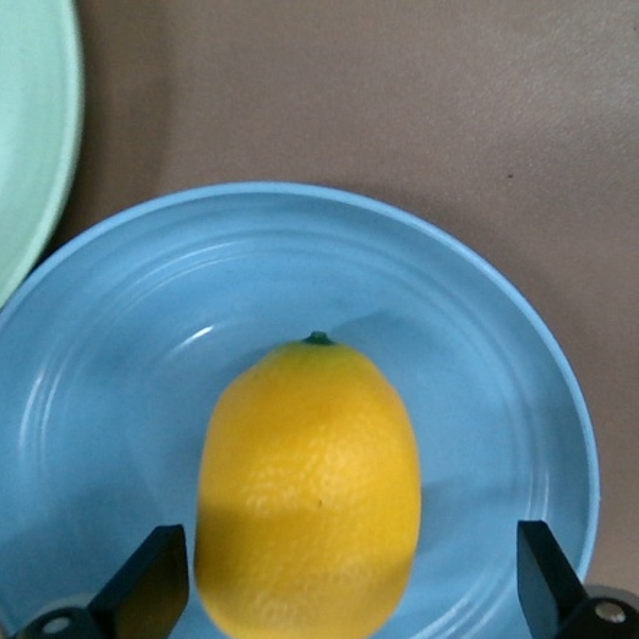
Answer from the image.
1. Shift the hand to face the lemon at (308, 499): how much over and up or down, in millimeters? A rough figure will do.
Left 9 millimeters, then up 22 millimeters
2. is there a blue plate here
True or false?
True
